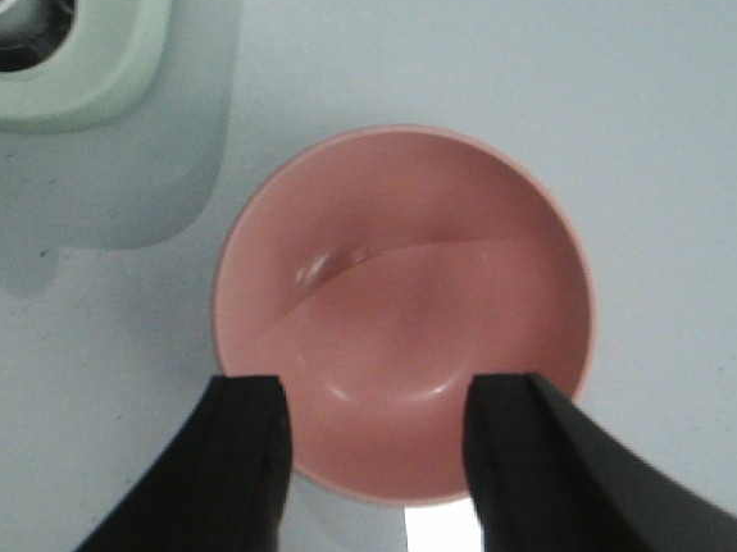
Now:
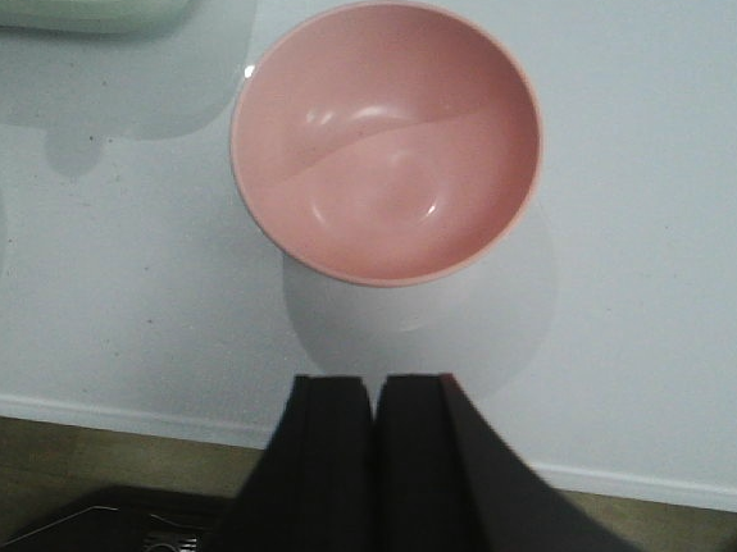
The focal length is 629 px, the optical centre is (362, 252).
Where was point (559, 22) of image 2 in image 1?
[599, 99]
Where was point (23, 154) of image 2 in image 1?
out of view
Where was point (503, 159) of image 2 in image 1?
[533, 306]
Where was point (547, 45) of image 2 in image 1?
[585, 130]
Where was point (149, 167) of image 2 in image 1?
[115, 288]
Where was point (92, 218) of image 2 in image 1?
[53, 353]
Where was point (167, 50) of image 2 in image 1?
[128, 136]
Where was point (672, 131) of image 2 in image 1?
[726, 243]
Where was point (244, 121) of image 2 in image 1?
[225, 283]
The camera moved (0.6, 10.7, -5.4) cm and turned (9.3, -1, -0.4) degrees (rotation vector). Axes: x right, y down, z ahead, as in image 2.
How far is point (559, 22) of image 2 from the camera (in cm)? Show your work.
In image 1: (599, 99)
Lens distortion: small
With the camera's turn undone = (599, 99) rotated by (-9.3, 1, 0.4) degrees = (606, 205)
Disparity in y = 205 - 22 = 183 px
Pixels from centre = 205 - 252 = -47 px
Depth = (focal length * move down - pixels from centre * move ahead) / disparity = (629 * 10.7 - (-47) * (-5.4)) / 183 = (6730.3 - 253.8) / 183 = 6476.5 / 183 = 35.4 cm
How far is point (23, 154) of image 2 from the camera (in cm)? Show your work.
In image 1: out of view, so can't triangulate
Estimated depth: about 33.8 cm
